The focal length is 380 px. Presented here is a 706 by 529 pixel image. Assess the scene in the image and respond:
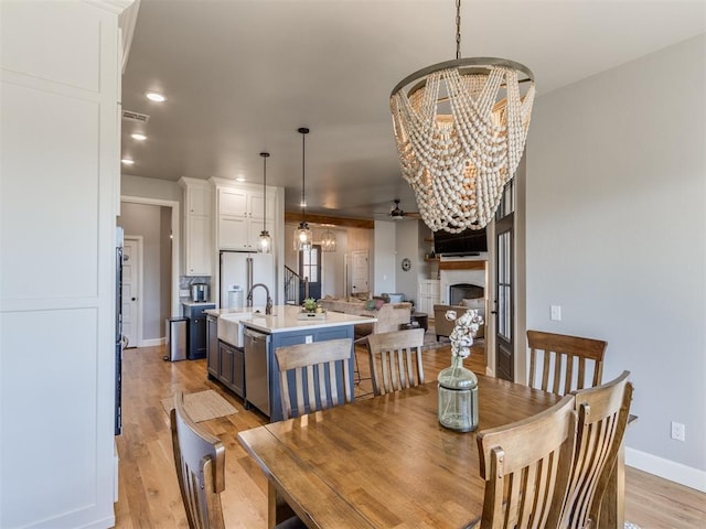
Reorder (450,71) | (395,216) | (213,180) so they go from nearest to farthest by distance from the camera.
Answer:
(450,71) → (213,180) → (395,216)

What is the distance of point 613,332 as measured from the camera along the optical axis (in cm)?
285

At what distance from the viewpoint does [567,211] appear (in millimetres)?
3145

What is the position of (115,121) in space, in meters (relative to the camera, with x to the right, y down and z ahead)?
(-1.30, -0.78, 2.06)

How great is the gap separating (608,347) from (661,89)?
73.9 inches

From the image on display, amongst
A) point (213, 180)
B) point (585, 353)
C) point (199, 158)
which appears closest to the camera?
point (585, 353)

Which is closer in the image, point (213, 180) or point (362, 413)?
point (362, 413)

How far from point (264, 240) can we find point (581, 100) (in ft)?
13.3

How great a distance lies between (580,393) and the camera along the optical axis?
1.11 m

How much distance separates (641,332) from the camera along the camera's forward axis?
2.71m

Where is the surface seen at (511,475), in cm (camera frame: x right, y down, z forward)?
(39, 52, 93)

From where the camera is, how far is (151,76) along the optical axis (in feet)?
9.71

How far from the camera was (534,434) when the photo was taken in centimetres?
91

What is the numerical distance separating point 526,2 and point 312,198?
602 centimetres

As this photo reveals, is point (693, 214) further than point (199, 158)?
No

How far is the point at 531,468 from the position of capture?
0.94 meters

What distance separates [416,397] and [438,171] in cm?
120

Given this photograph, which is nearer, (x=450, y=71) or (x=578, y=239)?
(x=450, y=71)

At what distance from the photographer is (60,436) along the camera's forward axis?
1.91 meters

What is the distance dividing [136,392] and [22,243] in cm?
317

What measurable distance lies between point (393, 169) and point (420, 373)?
395 centimetres

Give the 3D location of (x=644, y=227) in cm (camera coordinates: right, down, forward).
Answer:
(209, -26, 270)

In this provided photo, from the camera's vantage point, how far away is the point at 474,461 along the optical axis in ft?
4.34
